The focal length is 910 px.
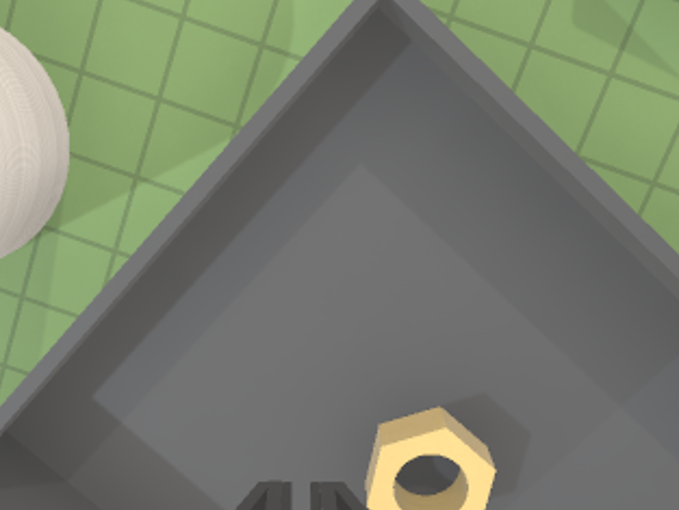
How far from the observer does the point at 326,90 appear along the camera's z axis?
0.297 metres

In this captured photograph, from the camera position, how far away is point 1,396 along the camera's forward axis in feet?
1.051

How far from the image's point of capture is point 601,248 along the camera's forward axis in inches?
12.05

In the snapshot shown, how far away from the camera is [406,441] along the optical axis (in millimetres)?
298

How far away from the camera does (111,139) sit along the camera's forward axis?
30.3 centimetres

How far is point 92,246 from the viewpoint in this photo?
0.310 metres

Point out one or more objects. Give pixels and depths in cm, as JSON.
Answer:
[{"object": "bin", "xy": [595, 413], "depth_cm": 31.7}, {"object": "nut", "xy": [428, 508], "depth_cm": 31.3}]
